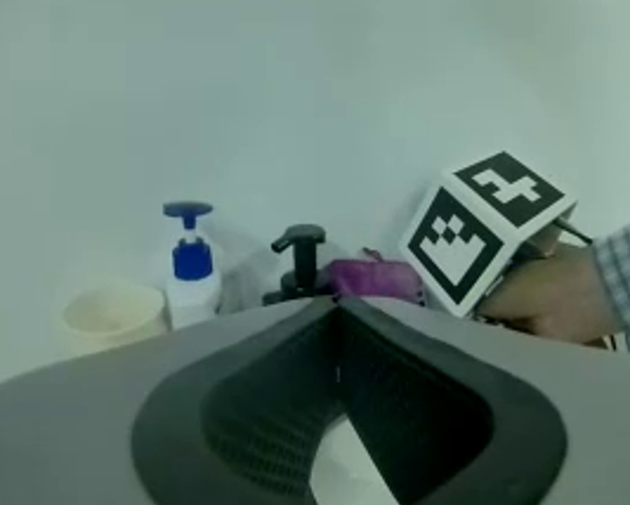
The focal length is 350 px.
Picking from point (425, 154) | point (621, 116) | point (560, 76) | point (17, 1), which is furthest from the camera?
point (621, 116)

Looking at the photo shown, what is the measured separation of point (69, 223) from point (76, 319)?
0.08 meters

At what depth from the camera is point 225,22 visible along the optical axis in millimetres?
258

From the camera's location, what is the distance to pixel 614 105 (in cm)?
50.9

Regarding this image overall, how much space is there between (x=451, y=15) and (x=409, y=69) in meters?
0.10

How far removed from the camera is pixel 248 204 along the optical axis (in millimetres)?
325

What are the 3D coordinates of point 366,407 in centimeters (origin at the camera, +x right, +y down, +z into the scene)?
(1.5, 4.5, 10.8)

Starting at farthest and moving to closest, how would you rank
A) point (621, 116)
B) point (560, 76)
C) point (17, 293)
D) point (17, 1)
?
1. point (621, 116)
2. point (560, 76)
3. point (17, 293)
4. point (17, 1)

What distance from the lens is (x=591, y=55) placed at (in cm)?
44.9

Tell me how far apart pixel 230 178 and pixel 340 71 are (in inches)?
5.86

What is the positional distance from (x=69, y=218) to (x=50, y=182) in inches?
1.32

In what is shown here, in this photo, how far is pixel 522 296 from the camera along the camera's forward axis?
8.31 inches

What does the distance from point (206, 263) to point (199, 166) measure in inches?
3.36

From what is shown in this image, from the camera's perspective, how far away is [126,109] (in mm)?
258

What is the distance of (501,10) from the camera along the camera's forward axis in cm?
35.5

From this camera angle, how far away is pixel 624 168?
573mm

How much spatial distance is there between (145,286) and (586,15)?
74.7 cm

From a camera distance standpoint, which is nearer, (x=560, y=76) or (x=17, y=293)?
(x=17, y=293)

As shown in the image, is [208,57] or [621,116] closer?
[208,57]

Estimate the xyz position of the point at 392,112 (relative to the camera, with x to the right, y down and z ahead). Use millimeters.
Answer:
(83, -143, 346)

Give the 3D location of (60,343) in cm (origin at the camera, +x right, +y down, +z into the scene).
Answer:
(-22.7, 9.8, 30.4)

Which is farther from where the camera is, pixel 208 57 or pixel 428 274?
pixel 208 57

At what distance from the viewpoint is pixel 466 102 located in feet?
1.24
